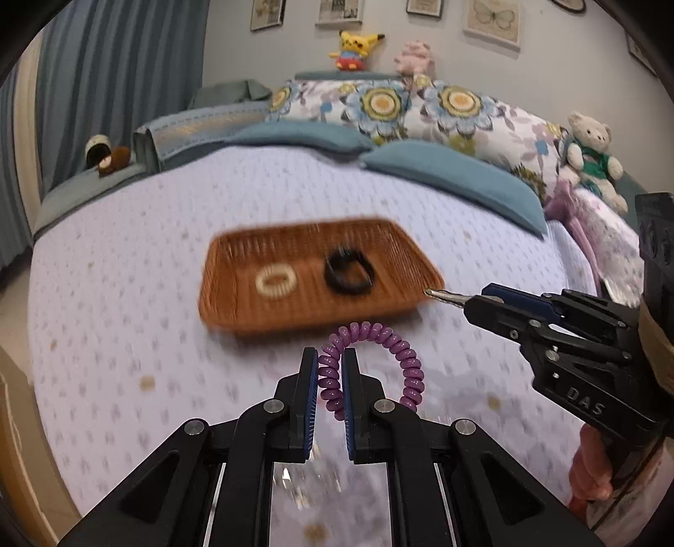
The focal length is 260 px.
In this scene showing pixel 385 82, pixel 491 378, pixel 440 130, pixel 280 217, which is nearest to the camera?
pixel 491 378

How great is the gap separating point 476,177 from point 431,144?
205 mm

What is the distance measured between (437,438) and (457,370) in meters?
0.243

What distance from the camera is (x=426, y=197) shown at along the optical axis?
26.32 inches

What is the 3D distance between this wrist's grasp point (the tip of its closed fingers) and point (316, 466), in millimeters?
135

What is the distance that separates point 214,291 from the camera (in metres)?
0.283

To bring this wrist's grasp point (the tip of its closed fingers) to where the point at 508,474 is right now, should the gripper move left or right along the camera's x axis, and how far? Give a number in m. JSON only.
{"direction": "right", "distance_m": 0.047}

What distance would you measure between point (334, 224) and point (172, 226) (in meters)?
0.365

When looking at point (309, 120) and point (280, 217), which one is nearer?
point (280, 217)

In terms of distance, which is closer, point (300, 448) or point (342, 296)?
point (300, 448)

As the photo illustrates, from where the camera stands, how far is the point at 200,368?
0.250 meters

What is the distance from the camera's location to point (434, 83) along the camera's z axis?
0.742m

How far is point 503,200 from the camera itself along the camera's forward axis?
1.972 feet

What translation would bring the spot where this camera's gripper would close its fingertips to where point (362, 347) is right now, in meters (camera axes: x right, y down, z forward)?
(0.037, 0.036, 0.171)

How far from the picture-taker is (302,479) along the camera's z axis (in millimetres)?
178

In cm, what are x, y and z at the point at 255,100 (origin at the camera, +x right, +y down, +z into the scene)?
(-51.3, -127.0, 137.2)

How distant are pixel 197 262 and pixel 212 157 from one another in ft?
2.486

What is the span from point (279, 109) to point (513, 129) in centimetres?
105.8

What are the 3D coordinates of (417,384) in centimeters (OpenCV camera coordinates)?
(4.0, 4.5, 11.1)

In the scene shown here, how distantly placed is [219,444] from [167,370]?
23.7 centimetres

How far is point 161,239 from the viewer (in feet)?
1.453

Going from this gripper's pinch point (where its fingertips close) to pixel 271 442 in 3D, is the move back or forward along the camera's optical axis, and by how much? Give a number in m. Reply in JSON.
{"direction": "back", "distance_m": 0.065}

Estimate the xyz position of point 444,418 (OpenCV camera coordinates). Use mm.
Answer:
(117, 136, 227)

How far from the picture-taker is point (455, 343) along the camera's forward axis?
0.995ft

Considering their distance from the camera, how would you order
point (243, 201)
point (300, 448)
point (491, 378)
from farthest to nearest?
point (243, 201) → point (491, 378) → point (300, 448)

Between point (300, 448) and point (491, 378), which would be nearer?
point (300, 448)

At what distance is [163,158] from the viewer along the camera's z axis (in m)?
0.828
